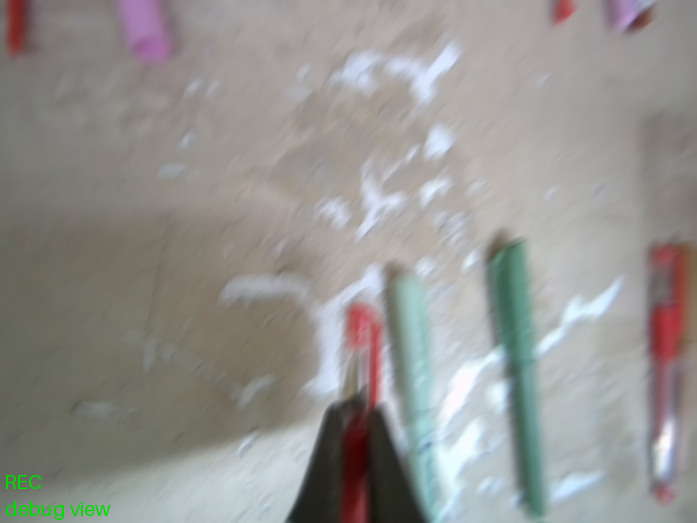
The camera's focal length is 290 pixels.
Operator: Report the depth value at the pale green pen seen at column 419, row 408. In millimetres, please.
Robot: 130
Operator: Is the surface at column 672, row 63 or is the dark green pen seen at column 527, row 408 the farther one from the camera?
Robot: surface at column 672, row 63
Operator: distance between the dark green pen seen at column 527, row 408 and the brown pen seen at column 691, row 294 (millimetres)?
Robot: 133
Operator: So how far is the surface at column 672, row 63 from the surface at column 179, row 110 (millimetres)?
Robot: 301
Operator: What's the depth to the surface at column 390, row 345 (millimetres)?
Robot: 139
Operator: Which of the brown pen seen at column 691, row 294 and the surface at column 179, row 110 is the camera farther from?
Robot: brown pen seen at column 691, row 294
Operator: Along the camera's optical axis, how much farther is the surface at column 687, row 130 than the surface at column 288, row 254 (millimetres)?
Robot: 66
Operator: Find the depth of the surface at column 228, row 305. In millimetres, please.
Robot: 122
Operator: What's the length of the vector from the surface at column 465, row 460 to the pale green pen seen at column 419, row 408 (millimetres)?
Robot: 49
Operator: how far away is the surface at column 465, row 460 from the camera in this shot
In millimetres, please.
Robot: 150
